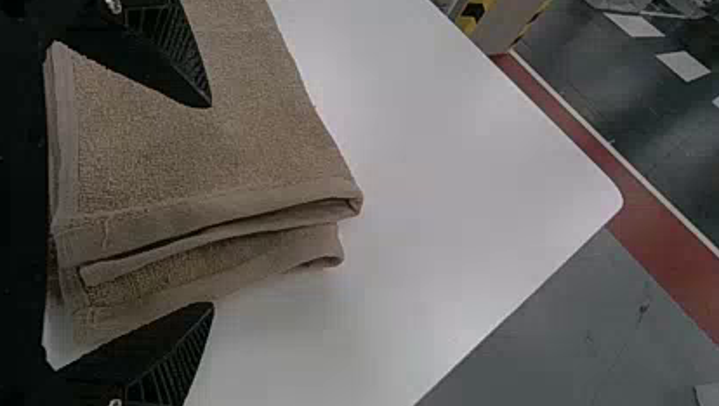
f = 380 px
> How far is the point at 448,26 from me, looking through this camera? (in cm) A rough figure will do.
approx. 58 cm
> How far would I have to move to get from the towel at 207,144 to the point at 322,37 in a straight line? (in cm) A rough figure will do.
approx. 24 cm
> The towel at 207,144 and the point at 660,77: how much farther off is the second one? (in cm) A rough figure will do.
approx. 451 cm
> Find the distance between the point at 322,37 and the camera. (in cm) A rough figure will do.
approx. 44 cm
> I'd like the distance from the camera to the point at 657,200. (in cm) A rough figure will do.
approx. 258 cm
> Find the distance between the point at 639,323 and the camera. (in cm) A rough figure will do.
approx. 171 cm
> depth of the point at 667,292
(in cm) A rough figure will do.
approx. 196 cm
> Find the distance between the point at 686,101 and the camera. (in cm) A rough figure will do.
approx. 453 cm
